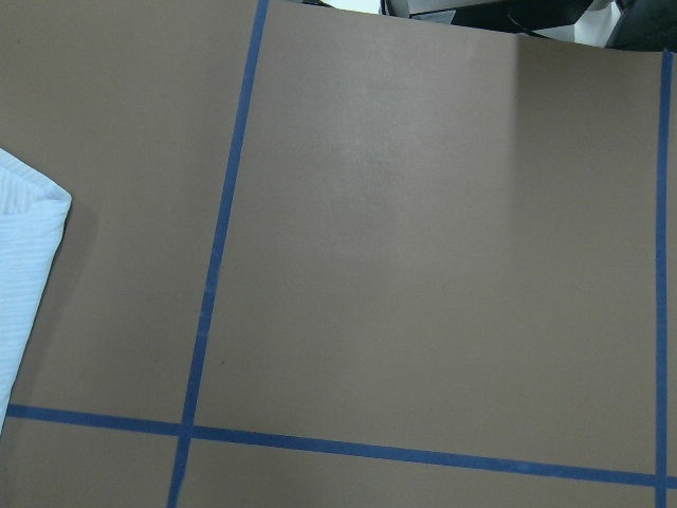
**Question:** What is the depth value of pixel (321, 341), in centimetres? Write numbers in words.
**Answer:** forty-two centimetres

**Question:** In this picture, how far from the camera is pixel (31, 283), in centimetres? Write numbers in words.
**Answer:** forty centimetres

**Question:** Could you estimate how far pixel (405, 31) is from the camera, in centimetres? Write numbers in words.
**Answer:** forty-seven centimetres

**Question:** What's the distance to pixel (462, 115) from the camera position, in centimetres? Write numbers in words.
**Answer:** forty-six centimetres

**Question:** please estimate depth for pixel (73, 273)
I need it in centimetres. Write numbers in words.
**Answer:** forty-two centimetres

**Question:** Depth to pixel (261, 344), please. I need it in centimetres. Write numbers in words.
**Answer:** forty-one centimetres

